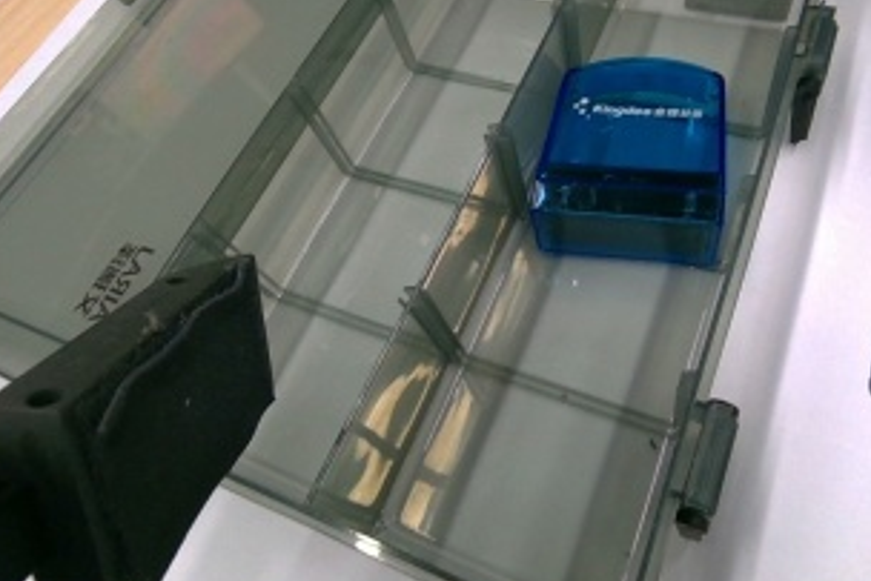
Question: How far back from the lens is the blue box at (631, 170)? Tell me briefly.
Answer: About 16.6 centimetres.

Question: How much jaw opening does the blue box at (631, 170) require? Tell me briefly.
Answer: Close to 4.8 centimetres.

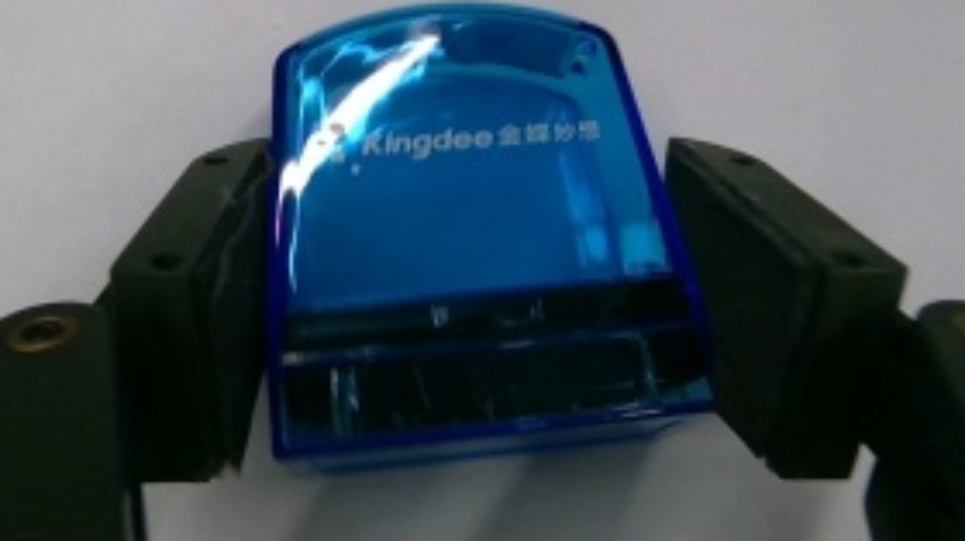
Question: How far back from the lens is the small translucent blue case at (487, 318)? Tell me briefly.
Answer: About 8.1 centimetres.

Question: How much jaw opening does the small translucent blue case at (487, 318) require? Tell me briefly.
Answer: Close to 4.7 centimetres.

